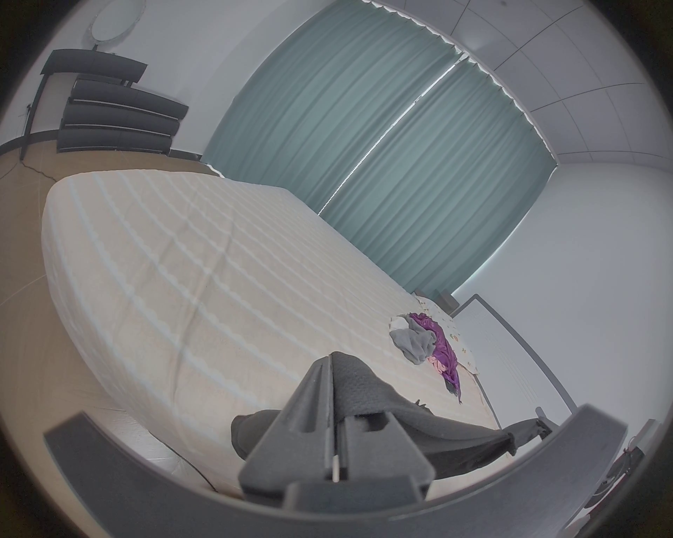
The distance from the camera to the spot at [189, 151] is 147 centimetres.
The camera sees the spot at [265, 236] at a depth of 60 centimetres.
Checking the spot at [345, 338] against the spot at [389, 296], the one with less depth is the spot at [345, 338].
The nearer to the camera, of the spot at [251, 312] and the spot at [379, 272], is the spot at [251, 312].
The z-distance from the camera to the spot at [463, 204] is 152 centimetres.
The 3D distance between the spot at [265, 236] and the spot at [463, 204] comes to 184 centimetres.
